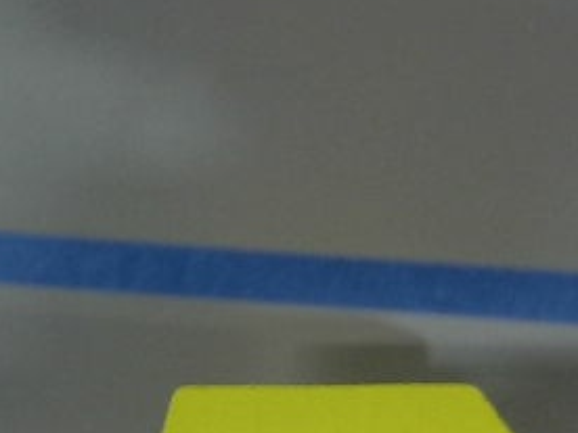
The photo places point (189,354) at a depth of 20.0 centimeters.
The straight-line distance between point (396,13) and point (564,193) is 5.0 centimeters.
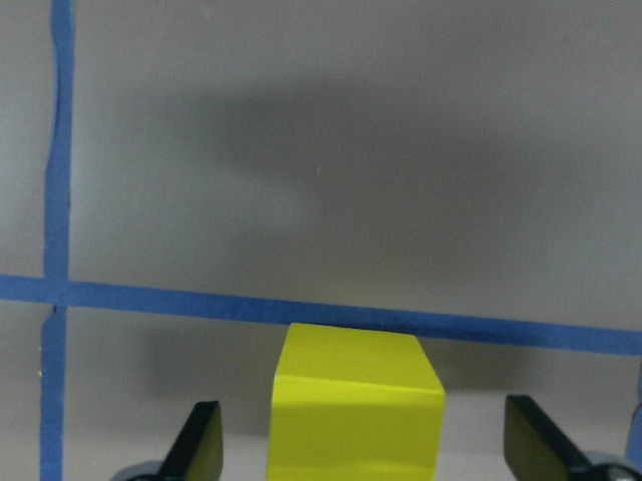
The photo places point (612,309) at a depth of 17.9 centimeters.
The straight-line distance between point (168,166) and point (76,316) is 7.0 centimeters.
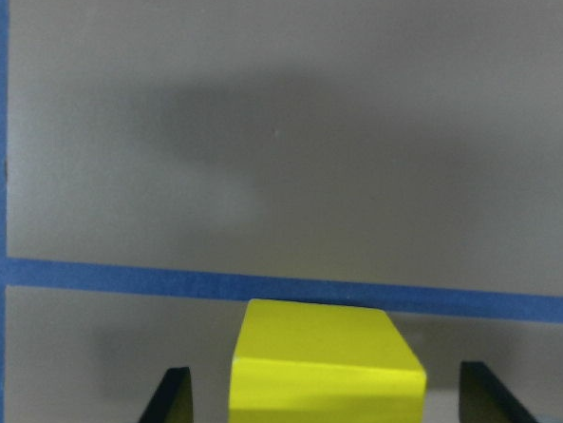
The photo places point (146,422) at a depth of 11.3 centimeters.
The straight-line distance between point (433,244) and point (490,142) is 4.1 centimeters.
